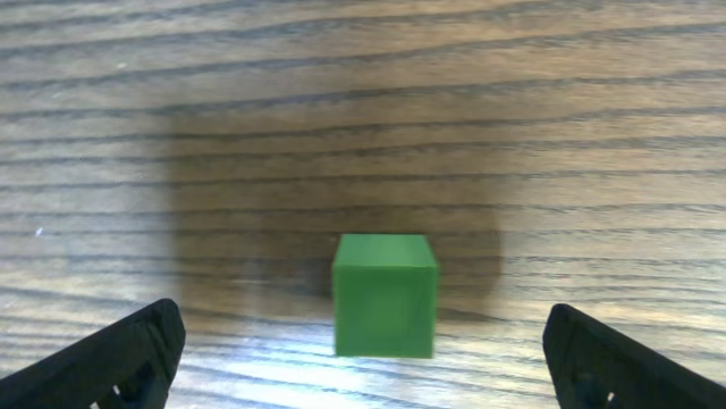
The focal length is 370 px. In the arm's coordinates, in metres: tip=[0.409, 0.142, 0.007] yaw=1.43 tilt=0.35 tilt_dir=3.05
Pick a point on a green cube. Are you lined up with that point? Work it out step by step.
Green cube: pixel (385, 293)
Going straight down, the gripper lands at: (362, 322)
Offset right in the image ≈ 0.005 m
Offset up in the image ≈ 0.009 m
Image right, in the arm's axes = (cos(yaw), sin(yaw)) = (cos(1.43), sin(1.43)) = (0.140, 0.990)
Image up, in the arm's axes = (-sin(yaw), cos(yaw)) = (-0.990, 0.140)
Move = offset right × image right + offset up × image up = 0.005 × (0.140, 0.990) + 0.009 × (-0.990, 0.140) = (-0.008, 0.006) m
Goal = tip + move = (0.409, 0.142) + (-0.008, 0.006) = (0.401, 0.148) m
Length of the move = √((-0.008)² + 0.006²) = 0.010 m
Lined up (within 0.02 m)? 0.010 < 0.02, so yes
